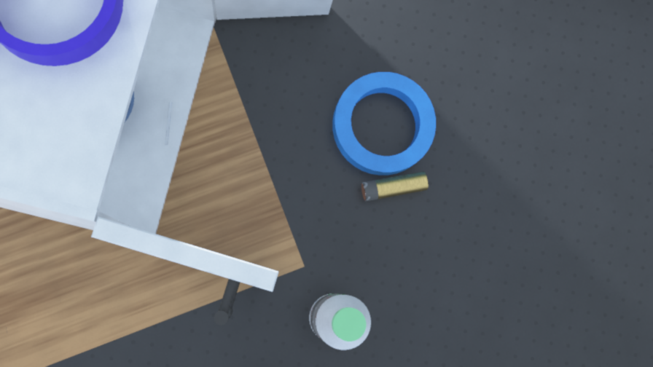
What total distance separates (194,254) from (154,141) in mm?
344

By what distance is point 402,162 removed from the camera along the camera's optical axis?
2.753ft

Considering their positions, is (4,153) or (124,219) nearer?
(4,153)

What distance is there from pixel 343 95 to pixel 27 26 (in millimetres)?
388

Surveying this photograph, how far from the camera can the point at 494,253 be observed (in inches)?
33.89

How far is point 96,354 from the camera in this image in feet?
2.644

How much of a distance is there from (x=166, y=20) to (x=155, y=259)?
0.261 metres

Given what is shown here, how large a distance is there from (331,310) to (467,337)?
0.199m

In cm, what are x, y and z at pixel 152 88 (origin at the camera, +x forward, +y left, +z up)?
(83.9, 18.8, 10.3)

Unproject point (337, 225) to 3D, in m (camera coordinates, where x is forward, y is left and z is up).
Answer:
(0.848, -0.012, -0.046)

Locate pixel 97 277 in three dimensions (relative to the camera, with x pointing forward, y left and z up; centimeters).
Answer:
(81.6, 24.0, -9.9)

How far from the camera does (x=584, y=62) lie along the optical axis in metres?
0.900

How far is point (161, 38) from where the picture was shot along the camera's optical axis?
2.779ft

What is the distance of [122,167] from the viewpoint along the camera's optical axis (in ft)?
2.708

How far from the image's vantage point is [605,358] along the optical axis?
0.858 meters

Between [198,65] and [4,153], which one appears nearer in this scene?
[4,153]

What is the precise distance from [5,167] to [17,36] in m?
0.089

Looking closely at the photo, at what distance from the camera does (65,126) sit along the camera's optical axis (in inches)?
20.35

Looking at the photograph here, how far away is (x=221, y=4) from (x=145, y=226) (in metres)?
0.247

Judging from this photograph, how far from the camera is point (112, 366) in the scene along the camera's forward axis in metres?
0.806
